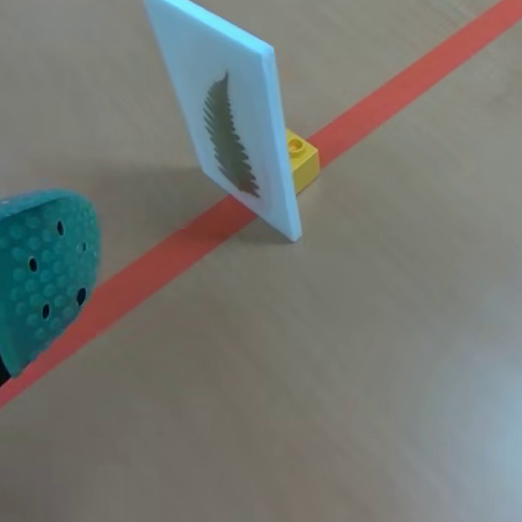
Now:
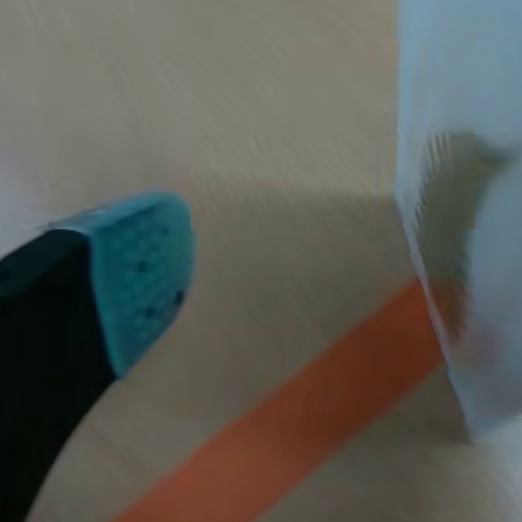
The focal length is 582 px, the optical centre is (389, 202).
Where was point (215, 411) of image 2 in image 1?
[128, 256]
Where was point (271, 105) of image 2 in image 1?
[163, 112]
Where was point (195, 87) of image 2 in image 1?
[121, 105]
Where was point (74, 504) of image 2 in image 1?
hidden
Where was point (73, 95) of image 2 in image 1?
[50, 113]
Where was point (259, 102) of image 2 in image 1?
[156, 110]
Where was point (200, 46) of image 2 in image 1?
[124, 83]
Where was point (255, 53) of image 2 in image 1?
[155, 85]
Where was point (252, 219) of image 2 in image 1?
[150, 168]
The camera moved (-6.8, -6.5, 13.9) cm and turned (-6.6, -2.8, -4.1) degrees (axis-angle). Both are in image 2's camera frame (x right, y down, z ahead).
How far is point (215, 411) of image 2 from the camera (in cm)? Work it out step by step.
In image 1: (128, 256)
Lens distortion: small
Corrected for the turn = (128, 256) rotated by (6.6, 2.8, 4.1) degrees = (161, 171)
Disparity in y = 171 - 411 = -240 px
Pixels from centre = 171 - 202 = -31 px
Depth = (focal length × move down - pixels from centre × move ahead) / disparity = (582 × (-6.5) - (-31) × 13.9) / (-240) = (-3783 - (-430.9)) / (-240) = -3352.1 / (-240) = 14.0 cm
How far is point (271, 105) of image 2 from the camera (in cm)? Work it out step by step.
In image 1: (163, 112)
Lens distortion: small
Corrected for the turn = (163, 112) rotated by (6.6, 2.8, 4.1) degrees = (199, 29)
Disparity in y = 29 - 105 = -76 px
Pixels from centre = 29 - 202 = -173 px
Depth = (focal length × move down - pixels from centre × move ahead) / disparity = (582 × (-6.5) - (-173) × 13.9) / (-76) = (-3783 - (-2404.7)) / (-76) = -1378.3 / (-76) = 18.1 cm
